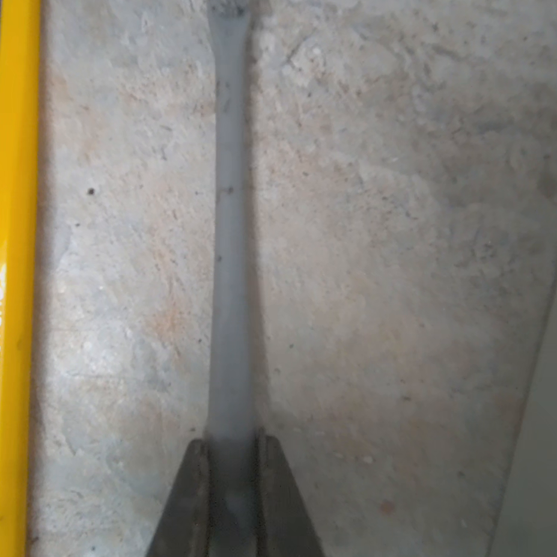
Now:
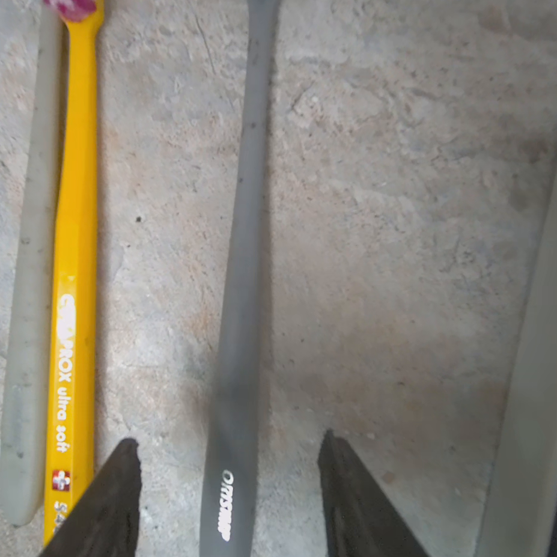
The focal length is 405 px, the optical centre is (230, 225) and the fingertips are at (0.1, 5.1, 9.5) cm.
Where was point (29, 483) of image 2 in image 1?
out of view
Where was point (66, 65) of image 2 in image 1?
out of view
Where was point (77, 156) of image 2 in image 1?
[11, 105]
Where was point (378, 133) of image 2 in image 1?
[391, 97]
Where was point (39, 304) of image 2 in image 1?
out of view
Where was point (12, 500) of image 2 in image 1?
out of view
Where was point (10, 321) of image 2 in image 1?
out of view
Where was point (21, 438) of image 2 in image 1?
out of view
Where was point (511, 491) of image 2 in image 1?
[530, 526]
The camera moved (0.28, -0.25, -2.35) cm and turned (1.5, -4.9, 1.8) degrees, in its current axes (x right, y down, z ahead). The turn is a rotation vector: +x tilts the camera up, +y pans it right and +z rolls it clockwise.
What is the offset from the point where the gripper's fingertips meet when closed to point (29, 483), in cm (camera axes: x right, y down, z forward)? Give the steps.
In image 1: out of view, so can't triangulate
Depth by eye: about 12.3 cm
Right of the camera: about -6.1 cm
Down from the camera: about 7.3 cm
From the fingertips = (right, down, depth) - fingertips = (-6.1, 7.3, 12.3) - (0.1, 5.1, 9.5) = (-6.2, 2.2, 2.8) cm
Between the fingers? no
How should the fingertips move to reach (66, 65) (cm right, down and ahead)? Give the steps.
In image 1: out of view, so can't triangulate
Depth by eye: about 12.5 cm
Right of the camera: about -5.1 cm
Down from the camera: about -4.6 cm
From the fingertips = (right, down, depth) - fingertips = (-5.1, -4.6, 12.5) - (0.1, 5.1, 9.5) = (-5.2, -9.7, 3.0) cm
Between the fingers? no
